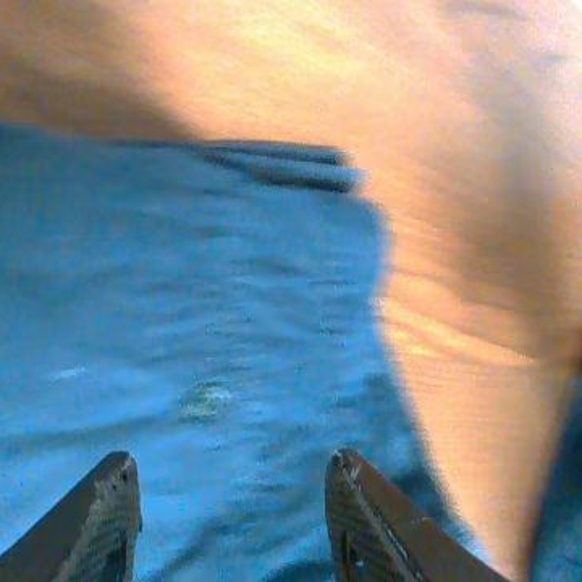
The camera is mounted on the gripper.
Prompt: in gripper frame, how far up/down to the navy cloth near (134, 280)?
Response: 3.4 centimeters down

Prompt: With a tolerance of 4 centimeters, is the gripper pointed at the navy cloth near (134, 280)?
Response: No

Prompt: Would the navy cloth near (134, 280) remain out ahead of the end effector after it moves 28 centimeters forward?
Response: No

